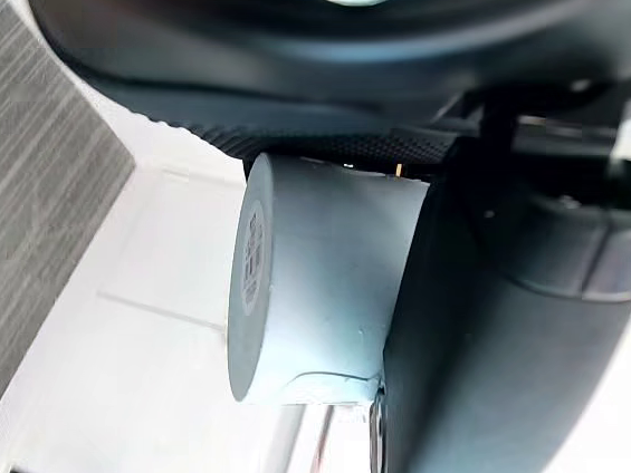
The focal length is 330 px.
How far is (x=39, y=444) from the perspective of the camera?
2.655 feet

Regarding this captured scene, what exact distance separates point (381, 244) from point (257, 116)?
40mm

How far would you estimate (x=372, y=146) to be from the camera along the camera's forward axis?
0.078 metres

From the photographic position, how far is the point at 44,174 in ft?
2.994

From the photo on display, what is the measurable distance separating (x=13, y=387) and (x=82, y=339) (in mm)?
187

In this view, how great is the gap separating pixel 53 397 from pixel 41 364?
95 millimetres

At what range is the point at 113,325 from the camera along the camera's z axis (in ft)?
3.032

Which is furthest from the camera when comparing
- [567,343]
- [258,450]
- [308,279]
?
[258,450]

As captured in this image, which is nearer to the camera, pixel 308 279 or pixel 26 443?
pixel 308 279

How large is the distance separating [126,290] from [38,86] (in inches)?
20.50

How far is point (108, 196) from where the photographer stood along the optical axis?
1107mm

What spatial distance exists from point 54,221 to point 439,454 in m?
1.156

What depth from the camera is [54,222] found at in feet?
3.167

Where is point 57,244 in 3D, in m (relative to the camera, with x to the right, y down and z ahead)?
(-0.702, 0.026, 0.990)

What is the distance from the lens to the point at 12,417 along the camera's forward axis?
0.840 metres

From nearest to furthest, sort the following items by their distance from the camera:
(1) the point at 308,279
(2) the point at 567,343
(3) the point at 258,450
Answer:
(2) the point at 567,343 < (1) the point at 308,279 < (3) the point at 258,450

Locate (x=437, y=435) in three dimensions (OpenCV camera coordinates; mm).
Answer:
(22, 36, 56)

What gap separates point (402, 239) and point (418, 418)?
0.040 metres

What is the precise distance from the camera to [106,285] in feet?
3.204

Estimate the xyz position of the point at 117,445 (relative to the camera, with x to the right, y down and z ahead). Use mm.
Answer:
(-460, 490, 794)

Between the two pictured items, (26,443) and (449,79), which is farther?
(26,443)

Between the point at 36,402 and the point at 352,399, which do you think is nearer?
the point at 352,399

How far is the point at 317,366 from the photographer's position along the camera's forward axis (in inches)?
2.99
